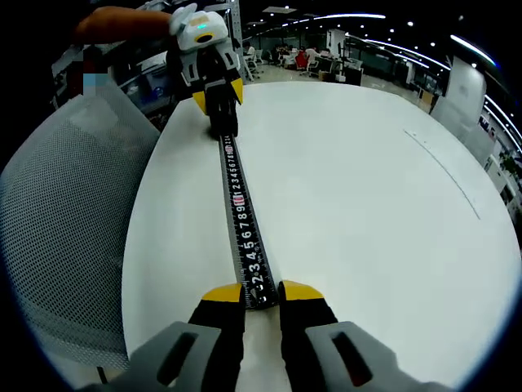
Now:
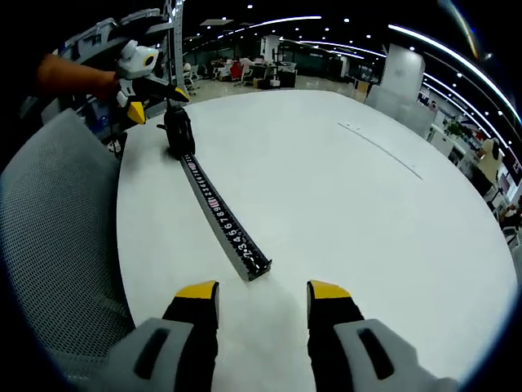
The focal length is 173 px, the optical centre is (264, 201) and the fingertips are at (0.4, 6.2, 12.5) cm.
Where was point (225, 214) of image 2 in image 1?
[248, 218]
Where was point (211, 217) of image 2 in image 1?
[230, 217]
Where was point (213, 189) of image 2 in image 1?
[243, 181]
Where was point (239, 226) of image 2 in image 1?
[259, 239]
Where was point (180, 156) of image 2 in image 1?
[219, 136]
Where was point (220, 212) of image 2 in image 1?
[243, 214]
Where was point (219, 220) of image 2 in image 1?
[238, 224]
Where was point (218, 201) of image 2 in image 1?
[244, 198]
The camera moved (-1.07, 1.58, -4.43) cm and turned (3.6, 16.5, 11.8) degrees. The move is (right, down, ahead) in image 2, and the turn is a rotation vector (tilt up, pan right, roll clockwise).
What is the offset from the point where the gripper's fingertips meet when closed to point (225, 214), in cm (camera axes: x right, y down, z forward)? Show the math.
Same point in image 1: (248, 218)
Lens distortion: small
Without the rotation = (248, 218) rotated by (-3.6, -16.5, -11.8) degrees = (200, 239)
Parallax in x = 200 - 225 = -25 px
Pixels from centre = 200 - 264 = -64 px
Depth = (focal length · move right - pixels from centre · move ahead) / parallax = (173 · (-1.07) - (-64) · (-4.43)) / (-25) = (-185.11 - 283.52) / (-25) = -468.63 / (-25) = 18.7 cm
Right of the camera = (x - centre x) · depth / focal length = (225 - 264) · 18.7 / 173 = -4.2 cm
Down from the camera = (y - centre y) · depth / focal length = (214 - 201) · 18.7 / 173 = 1.4 cm
From the fingertips = (right, down, depth) - fingertips = (-4.2, 1.4, 18.7) - (0.4, 6.2, 12.5) = (-4.6, -4.8, 6.2) cm
Between the fingers? no
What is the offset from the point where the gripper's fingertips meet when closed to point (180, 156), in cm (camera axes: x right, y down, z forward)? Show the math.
Same point in image 1: (219, 136)
Lens distortion: too large to triangulate
Estimated depth ≈ 27.8 cm
Right of the camera ≈ -15.2 cm
Down from the camera ≈ -8.2 cm
From the fingertips = (right, down, depth) - fingertips = (-15.2, -8.2, 27.8) - (0.4, 6.2, 12.5) = (-15.6, -14.4, 15.3) cm
Between the fingers? no
